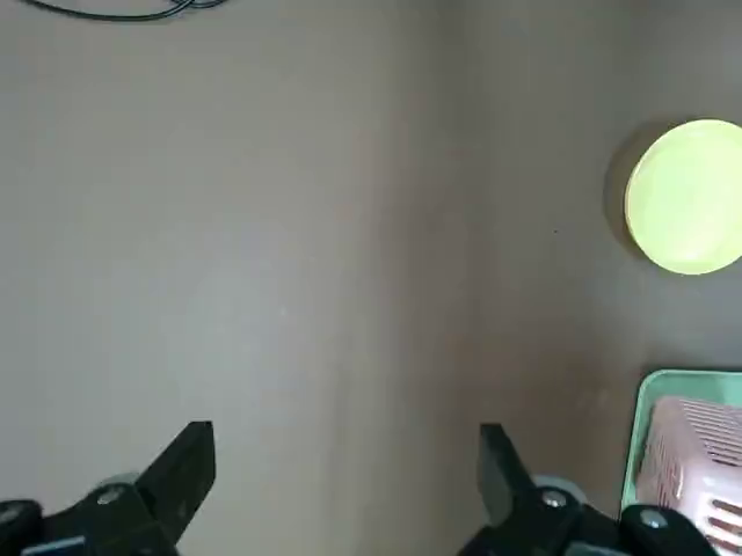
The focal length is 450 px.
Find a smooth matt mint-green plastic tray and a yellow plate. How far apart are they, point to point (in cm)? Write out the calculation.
Smooth matt mint-green plastic tray: pixel (720, 387), depth: about 60.1 cm
Yellow plate: pixel (684, 190), depth: about 55.6 cm
Offset across the image: about 26.9 cm
Depth offset = 60.1 - 55.6 = 4.5 cm
Straight-line distance = sqrt(offset across the image^2 + depth offset^2) = sqrt(26.9^2 + 4.5^2) = 27.3 cm
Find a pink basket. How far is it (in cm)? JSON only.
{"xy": [691, 466], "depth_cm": 45.9}
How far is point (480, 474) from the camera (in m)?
0.133
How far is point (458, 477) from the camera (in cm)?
59.8
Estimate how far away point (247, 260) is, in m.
0.540
